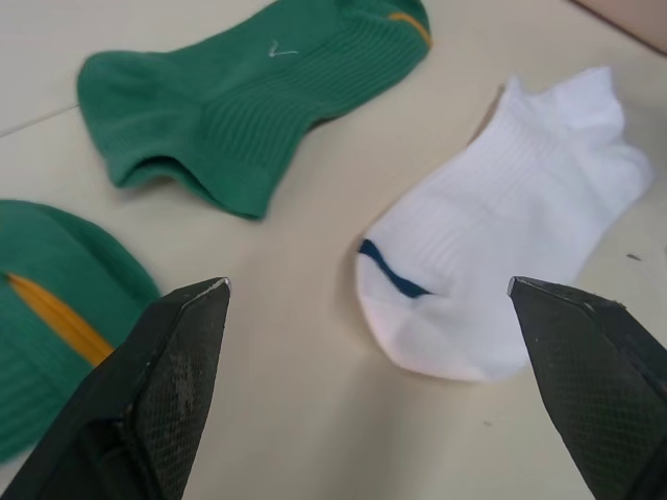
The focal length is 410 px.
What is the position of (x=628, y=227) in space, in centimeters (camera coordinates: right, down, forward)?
(14.8, -1.1, 20.6)

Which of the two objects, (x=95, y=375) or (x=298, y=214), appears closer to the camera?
(x=95, y=375)

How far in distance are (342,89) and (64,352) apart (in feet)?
0.550

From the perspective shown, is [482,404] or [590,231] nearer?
[482,404]

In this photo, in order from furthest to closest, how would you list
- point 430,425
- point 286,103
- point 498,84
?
point 498,84 > point 286,103 > point 430,425

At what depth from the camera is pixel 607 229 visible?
0.202 metres

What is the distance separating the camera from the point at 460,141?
217 mm

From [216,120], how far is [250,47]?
57 millimetres

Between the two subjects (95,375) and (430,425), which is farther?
(430,425)

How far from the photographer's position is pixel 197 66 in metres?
0.191

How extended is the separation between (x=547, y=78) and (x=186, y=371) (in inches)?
11.21

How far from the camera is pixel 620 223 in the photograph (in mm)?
206

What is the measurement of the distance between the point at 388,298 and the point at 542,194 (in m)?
0.107

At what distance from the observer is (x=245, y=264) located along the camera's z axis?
0.504 feet

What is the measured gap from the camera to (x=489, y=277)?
0.564 ft

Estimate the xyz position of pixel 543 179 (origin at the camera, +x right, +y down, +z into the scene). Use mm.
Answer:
(108, -36, 212)

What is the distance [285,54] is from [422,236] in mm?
116

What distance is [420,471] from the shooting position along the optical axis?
12.8 cm

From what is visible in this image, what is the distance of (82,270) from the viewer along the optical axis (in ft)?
0.412

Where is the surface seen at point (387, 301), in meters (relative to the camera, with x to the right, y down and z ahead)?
(0.020, 0.020, 0.157)

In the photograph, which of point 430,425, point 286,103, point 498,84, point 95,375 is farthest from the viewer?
point 498,84

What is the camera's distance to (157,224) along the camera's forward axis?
0.155 metres

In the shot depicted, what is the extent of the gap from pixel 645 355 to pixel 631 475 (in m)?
0.018
